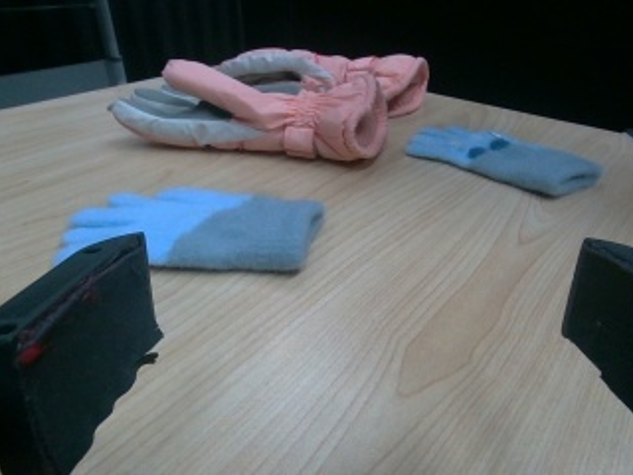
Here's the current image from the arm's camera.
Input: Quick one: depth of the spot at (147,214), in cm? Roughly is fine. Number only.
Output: 24
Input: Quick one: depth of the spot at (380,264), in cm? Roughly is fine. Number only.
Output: 22
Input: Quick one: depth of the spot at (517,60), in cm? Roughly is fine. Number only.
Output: 50
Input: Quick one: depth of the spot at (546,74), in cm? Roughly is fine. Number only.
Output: 48
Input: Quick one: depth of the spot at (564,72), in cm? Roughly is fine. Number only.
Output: 47
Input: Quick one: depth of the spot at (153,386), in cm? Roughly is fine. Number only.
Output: 16
